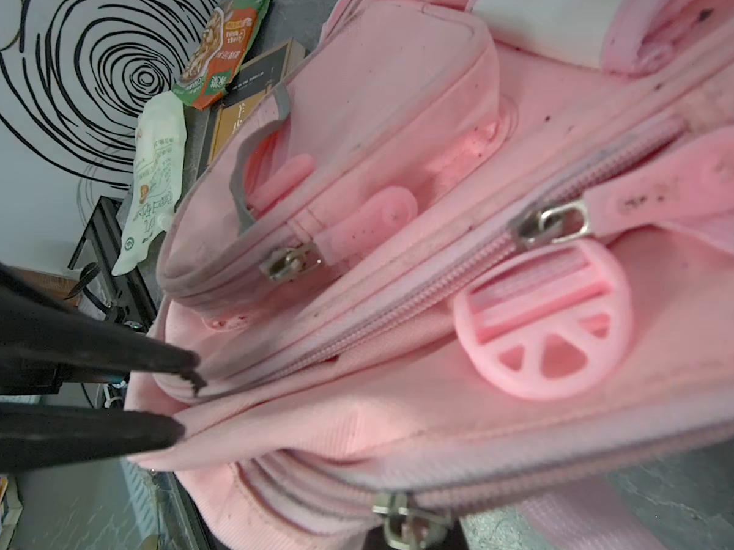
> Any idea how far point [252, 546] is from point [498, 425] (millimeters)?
~79mm
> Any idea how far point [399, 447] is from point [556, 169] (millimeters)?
~61mm
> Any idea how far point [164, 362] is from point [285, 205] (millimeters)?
~49mm
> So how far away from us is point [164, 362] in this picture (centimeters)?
~9.5cm
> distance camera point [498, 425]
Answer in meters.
~0.065m
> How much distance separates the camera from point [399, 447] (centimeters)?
~7.2cm
